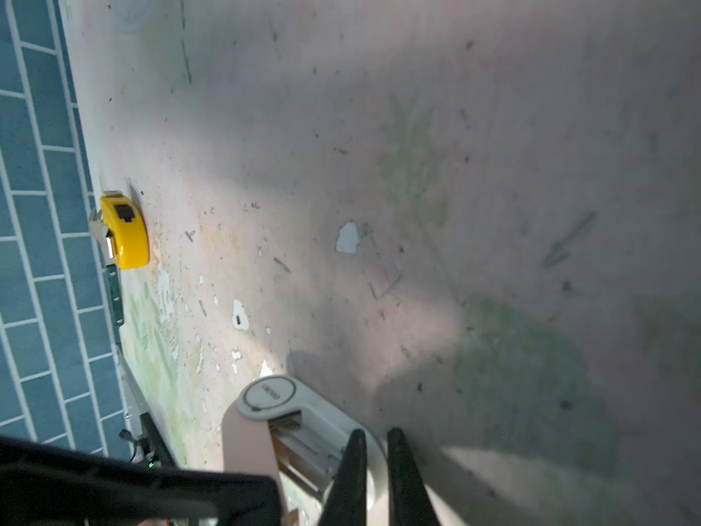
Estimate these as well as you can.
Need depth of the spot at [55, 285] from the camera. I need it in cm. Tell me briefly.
53.3 cm, roughly.
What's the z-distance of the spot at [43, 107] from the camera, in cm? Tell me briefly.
48.7 cm, roughly.
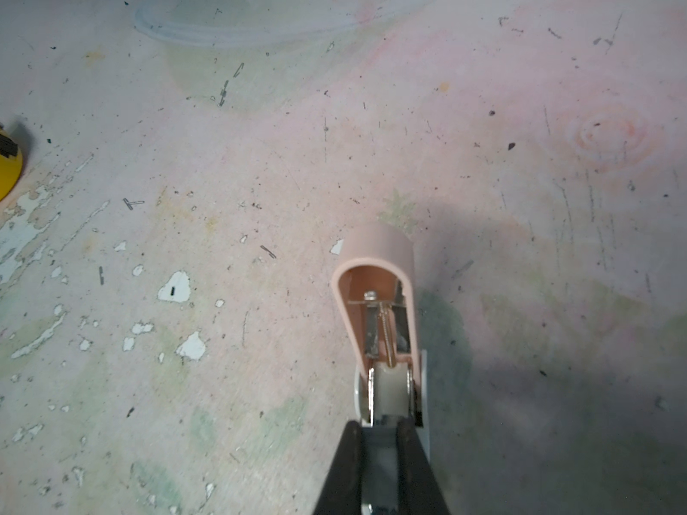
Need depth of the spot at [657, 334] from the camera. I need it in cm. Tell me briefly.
10.3 cm, roughly.
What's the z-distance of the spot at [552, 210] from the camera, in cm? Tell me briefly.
12.9 cm, roughly.
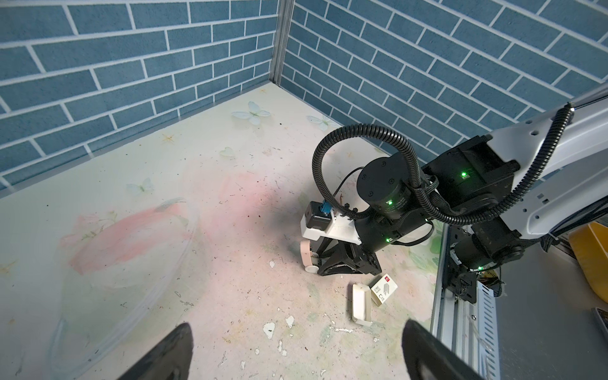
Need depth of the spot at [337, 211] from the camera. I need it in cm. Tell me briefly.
30.2 cm, roughly.
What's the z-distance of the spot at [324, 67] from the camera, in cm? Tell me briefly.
72.2 cm, roughly.
